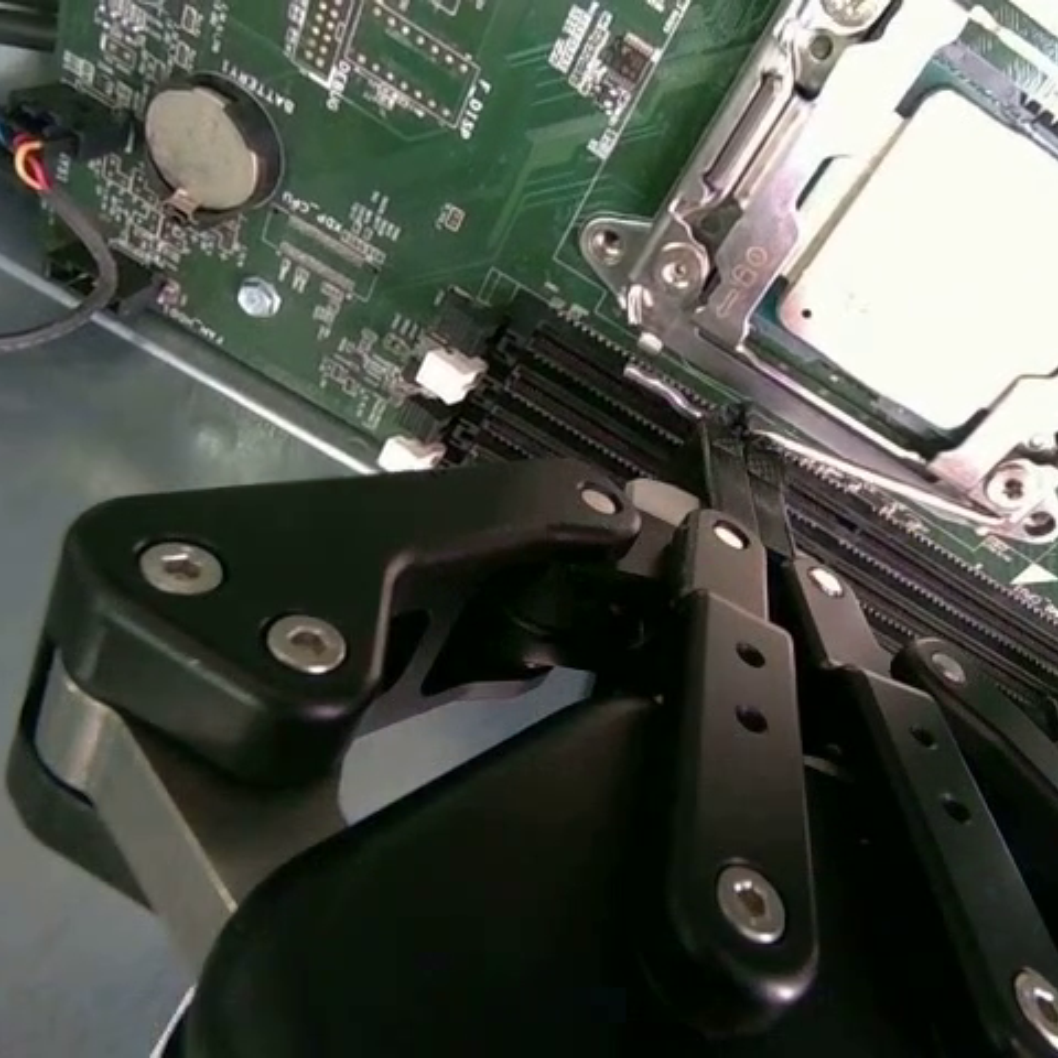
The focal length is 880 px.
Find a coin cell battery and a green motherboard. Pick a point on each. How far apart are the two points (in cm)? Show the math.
Coin cell battery: at (206, 137), depth ≈ 14.3 cm
Green motherboard: at (422, 133), depth ≈ 14.3 cm
Offset across the image ≈ 3.6 cm
Depth offset = 14.3 − 14.3 = 0.0 cm
Straight-line distance = √(offset across the image² + depth offset²) = √(3.6² + 0.0²) = 3.6 cm
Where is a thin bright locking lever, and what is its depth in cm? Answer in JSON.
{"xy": [651, 380], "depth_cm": 15.9}
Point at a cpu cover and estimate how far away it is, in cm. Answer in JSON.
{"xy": [732, 179], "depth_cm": 13.2}
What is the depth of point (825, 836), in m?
0.08
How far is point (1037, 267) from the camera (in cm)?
13.1
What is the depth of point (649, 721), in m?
0.09
